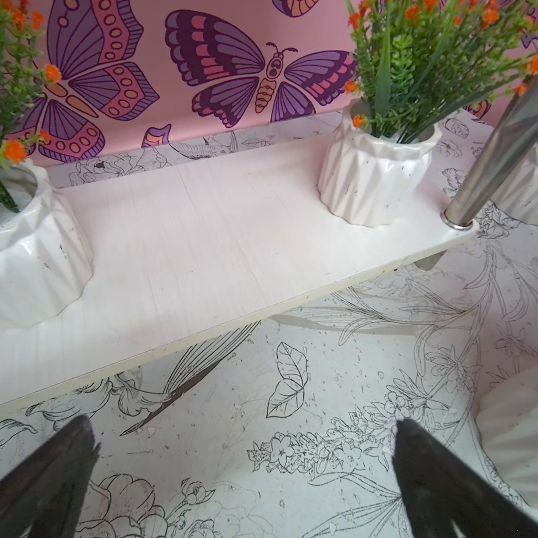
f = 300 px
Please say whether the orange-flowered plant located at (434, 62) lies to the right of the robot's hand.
Yes.

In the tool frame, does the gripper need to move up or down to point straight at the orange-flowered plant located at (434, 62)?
Up.

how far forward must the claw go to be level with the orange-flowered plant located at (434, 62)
17.6cm.

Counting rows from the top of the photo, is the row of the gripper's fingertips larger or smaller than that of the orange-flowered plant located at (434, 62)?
Larger.

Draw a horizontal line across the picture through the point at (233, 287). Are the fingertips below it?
Yes.

